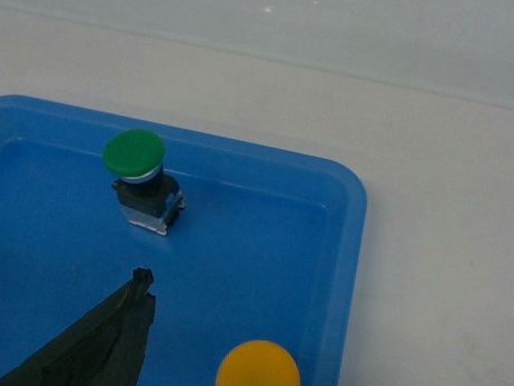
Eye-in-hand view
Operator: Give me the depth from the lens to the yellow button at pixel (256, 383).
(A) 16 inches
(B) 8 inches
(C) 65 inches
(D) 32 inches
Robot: (B)
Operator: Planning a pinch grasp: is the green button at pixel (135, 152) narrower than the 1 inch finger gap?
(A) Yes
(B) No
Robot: (B)
